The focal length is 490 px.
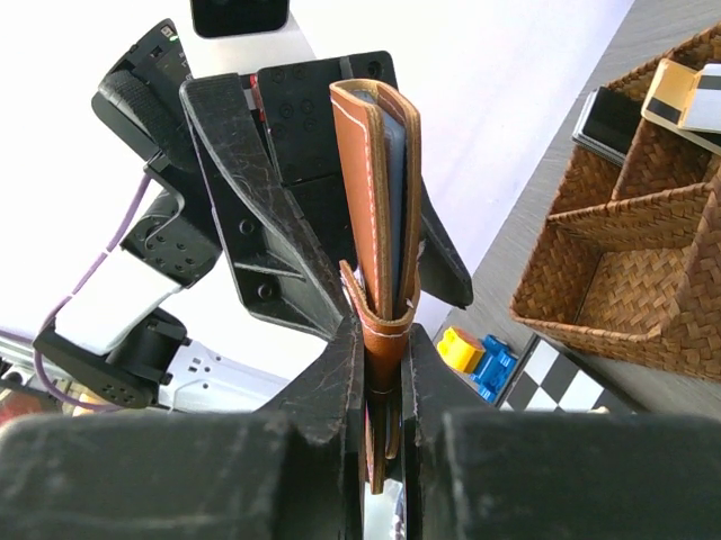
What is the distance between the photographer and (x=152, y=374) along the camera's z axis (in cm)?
51.0

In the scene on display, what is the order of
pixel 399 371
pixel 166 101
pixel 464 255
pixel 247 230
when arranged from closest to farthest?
pixel 399 371, pixel 247 230, pixel 166 101, pixel 464 255

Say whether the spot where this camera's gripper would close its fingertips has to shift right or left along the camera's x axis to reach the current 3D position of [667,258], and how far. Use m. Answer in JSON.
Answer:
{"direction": "right", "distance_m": 0.258}

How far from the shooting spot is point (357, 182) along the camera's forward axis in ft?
0.341

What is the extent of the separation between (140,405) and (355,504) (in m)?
0.514

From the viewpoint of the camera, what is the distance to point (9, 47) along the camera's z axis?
666 millimetres

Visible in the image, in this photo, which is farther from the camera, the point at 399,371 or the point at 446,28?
the point at 446,28

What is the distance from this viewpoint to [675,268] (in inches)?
15.33

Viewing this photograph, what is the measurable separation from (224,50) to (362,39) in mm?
567

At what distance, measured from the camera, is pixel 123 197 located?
2.418 ft

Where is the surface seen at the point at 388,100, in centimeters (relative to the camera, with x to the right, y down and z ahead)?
(0.6, -3.5, 10.0)

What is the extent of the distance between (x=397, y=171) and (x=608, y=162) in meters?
0.462

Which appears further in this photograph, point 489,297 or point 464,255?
point 464,255

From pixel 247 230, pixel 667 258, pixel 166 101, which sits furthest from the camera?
pixel 667 258

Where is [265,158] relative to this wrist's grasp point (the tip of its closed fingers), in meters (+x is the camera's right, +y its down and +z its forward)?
(-0.045, -0.061, 0.044)

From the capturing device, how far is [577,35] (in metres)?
0.734

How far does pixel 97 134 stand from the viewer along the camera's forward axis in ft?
2.317

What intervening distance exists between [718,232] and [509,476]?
13.15 inches

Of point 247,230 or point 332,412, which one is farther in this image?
point 247,230

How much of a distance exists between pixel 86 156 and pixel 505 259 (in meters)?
0.613

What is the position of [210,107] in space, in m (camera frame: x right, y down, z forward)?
(-0.057, -0.062, 0.190)

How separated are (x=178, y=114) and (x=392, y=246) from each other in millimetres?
220

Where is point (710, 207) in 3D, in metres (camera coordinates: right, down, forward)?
(0.217, -0.039, 0.285)

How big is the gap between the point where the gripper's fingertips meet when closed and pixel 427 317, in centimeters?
73.6

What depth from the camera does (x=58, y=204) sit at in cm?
73.4

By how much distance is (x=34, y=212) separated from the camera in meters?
0.735

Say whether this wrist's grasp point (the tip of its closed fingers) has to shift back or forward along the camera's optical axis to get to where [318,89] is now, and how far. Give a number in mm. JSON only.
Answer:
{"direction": "forward", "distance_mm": 66}
